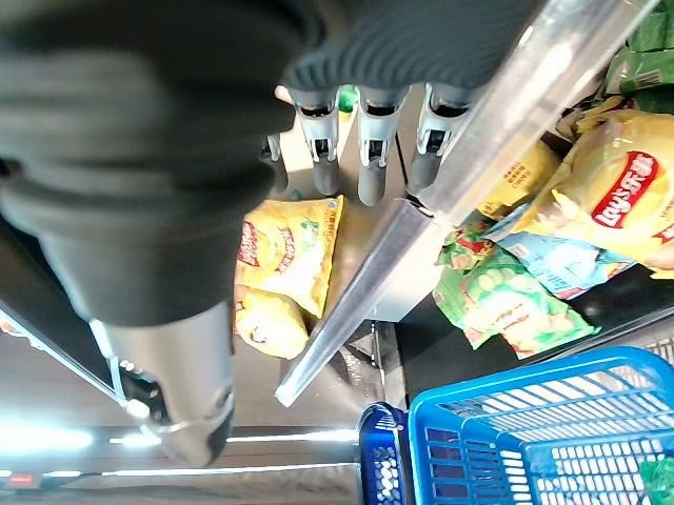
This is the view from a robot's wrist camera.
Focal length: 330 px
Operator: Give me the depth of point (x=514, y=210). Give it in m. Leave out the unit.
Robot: 0.494
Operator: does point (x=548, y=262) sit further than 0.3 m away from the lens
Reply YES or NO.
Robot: YES.
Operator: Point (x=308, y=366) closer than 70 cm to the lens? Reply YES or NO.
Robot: YES.
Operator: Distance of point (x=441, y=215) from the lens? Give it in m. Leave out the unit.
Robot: 0.282
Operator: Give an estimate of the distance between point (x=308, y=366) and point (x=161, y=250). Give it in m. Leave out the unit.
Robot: 0.505
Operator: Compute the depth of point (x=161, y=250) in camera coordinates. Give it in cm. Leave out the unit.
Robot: 5.6
